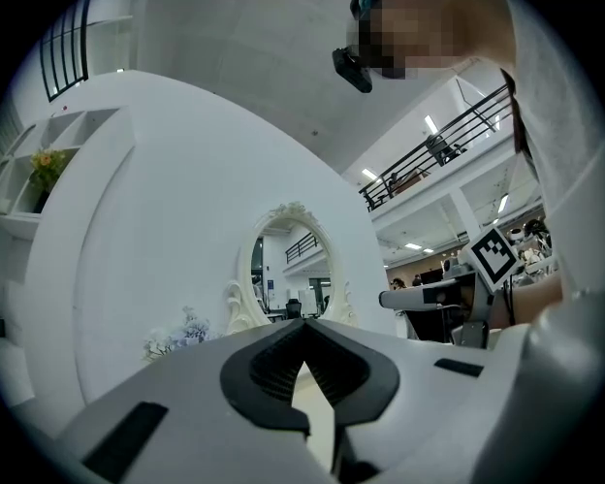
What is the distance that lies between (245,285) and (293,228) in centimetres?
41.1

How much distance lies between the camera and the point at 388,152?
365.1 centimetres

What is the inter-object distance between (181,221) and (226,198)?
25.3cm

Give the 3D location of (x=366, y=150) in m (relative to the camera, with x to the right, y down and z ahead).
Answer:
(1.913, -2.729, 3.769)

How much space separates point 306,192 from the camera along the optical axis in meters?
1.031

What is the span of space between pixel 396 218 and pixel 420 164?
153.7 centimetres

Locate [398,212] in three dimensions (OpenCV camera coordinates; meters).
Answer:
(2.045, -0.629, 2.757)

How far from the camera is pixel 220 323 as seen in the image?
1.474 ft

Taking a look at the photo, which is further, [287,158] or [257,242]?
[287,158]

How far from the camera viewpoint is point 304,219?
80.9cm

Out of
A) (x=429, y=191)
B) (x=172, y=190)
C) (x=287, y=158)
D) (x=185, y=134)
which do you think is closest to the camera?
(x=172, y=190)

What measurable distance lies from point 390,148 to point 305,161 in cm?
396.5

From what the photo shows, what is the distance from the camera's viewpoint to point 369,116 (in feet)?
9.663

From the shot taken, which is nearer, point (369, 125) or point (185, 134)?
point (185, 134)

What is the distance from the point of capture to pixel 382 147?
141.20 inches

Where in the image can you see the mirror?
(292, 269)

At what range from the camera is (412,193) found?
246.4cm

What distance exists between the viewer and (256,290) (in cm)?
57.0
